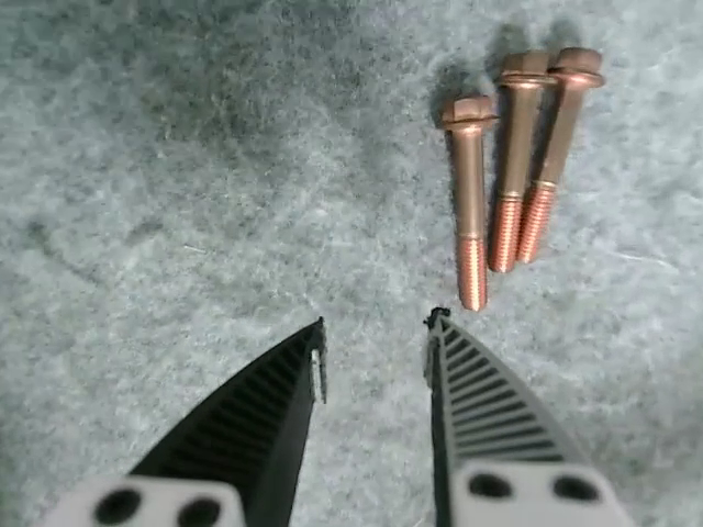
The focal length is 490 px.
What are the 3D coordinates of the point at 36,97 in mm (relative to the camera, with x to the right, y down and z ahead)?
(-88, -46, 139)

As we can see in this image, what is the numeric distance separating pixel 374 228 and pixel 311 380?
0.068 metres

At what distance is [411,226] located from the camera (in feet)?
0.578

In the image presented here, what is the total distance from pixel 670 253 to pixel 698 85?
0.228 ft

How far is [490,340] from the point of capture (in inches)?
7.63

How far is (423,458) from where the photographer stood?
7.68 inches

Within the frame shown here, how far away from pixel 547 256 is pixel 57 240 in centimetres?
17.0

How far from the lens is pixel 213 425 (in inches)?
3.70

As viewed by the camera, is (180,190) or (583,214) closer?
(180,190)

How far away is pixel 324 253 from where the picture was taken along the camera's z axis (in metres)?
0.169

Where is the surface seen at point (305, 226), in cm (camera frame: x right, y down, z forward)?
(-1.5, -1.2, 16.5)

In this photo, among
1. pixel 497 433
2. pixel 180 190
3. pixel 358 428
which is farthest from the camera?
pixel 358 428

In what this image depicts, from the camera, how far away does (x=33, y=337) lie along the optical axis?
149 mm

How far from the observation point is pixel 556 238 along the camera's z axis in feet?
0.637

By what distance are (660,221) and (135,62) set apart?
0.205 m

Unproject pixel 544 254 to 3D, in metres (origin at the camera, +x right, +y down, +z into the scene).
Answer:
(0.075, -0.003, 0.194)

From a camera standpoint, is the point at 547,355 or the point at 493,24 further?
the point at 547,355

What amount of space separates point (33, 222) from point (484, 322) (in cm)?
15.5

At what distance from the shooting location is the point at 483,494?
0.238 feet

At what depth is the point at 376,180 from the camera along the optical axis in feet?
0.556

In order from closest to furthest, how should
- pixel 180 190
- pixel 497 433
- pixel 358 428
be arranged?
pixel 497 433, pixel 180 190, pixel 358 428

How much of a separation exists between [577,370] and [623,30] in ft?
0.443
